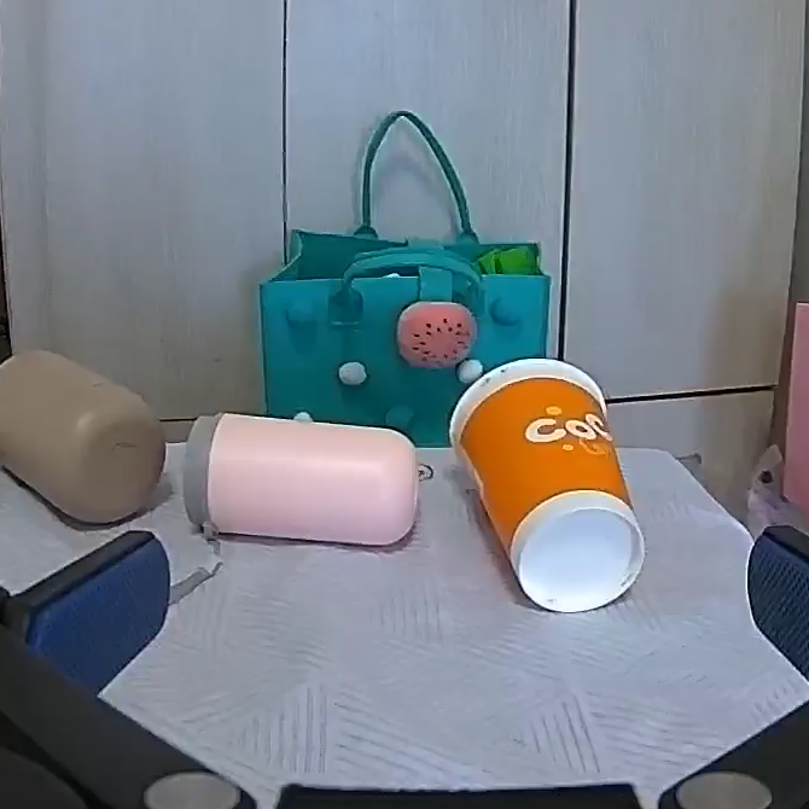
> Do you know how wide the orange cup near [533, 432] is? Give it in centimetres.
Just about 6.8 cm.
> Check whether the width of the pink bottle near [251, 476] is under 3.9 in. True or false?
True.
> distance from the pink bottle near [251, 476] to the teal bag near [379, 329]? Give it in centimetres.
Straight line: 47.6 cm.
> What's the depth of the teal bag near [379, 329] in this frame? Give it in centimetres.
89.9 cm, roughly.
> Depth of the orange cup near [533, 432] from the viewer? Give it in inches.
Somewhere near 17.4 in.
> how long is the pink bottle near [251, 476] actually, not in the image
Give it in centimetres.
I'd say 11.7 cm.
